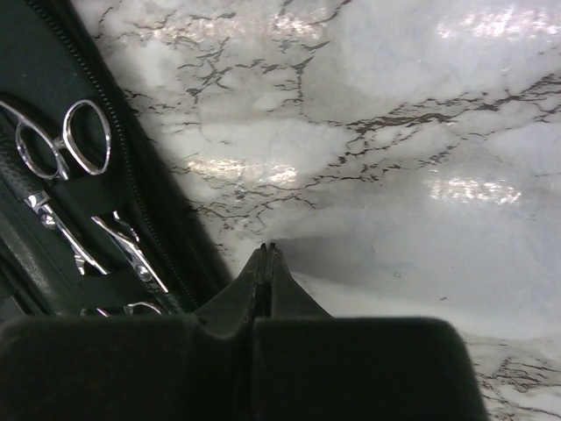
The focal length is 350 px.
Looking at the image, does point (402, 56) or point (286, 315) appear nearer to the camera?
point (286, 315)

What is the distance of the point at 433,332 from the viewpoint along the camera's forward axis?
0.110ft

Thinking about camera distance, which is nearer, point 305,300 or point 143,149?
point 305,300

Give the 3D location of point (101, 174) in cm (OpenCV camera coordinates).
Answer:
(-7.5, -1.5, 14.0)

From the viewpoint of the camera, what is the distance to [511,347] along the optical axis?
14.1 cm

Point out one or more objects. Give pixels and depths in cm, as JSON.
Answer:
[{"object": "pouch", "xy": [166, 237], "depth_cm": 15.0}]

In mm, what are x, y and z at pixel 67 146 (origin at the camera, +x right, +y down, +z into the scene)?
(-86, -27, 137)

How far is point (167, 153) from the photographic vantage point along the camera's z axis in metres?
0.144

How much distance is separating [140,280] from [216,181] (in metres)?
0.064

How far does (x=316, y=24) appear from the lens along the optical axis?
109 millimetres

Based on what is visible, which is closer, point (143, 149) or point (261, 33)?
point (261, 33)

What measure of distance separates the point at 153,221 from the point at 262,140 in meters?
0.059

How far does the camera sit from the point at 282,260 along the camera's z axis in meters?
0.128

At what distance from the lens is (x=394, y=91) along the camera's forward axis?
112mm

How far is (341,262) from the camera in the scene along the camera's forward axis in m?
0.145

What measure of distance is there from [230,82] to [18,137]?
0.317ft

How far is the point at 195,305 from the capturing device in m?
0.162

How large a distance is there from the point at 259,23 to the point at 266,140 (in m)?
0.040
